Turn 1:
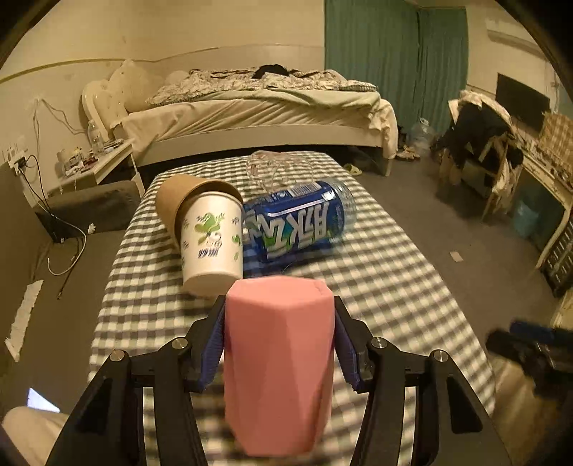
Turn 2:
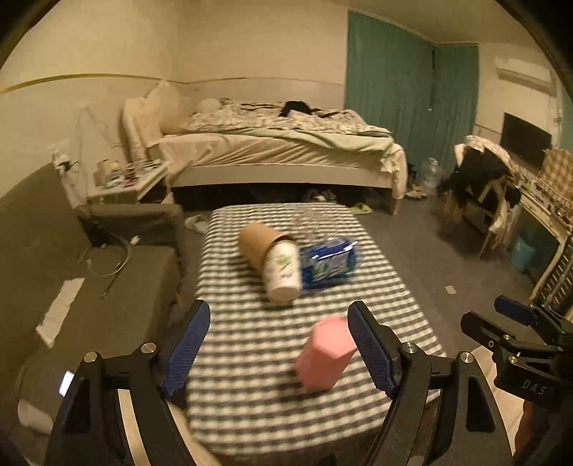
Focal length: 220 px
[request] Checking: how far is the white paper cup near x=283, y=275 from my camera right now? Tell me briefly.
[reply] 33.5 centimetres from the camera.
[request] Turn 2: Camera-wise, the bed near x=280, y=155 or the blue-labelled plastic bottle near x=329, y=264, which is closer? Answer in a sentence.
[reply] The blue-labelled plastic bottle is closer.
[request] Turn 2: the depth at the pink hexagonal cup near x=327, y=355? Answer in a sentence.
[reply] The camera is 19.5 centimetres from the pink hexagonal cup near x=327, y=355.
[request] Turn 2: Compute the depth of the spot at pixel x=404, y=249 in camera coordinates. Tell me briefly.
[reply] Close to 137.1 centimetres.
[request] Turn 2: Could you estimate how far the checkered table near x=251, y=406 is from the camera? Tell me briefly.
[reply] Looks like 21.9 centimetres.
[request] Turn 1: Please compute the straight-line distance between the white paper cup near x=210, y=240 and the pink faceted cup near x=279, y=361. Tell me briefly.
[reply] Around 12.3 centimetres.
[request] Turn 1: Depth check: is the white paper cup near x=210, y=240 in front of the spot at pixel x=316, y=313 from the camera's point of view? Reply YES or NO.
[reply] NO
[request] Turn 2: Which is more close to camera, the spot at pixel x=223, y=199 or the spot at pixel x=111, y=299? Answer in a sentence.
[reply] Pretty sure it's the spot at pixel x=111, y=299.
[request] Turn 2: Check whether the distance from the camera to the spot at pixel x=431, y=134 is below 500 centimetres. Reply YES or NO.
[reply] YES
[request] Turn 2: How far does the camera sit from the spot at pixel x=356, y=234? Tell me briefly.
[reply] Depth: 53.1 centimetres.
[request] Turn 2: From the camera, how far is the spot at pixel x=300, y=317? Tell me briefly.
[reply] Roughly 33.5 centimetres.
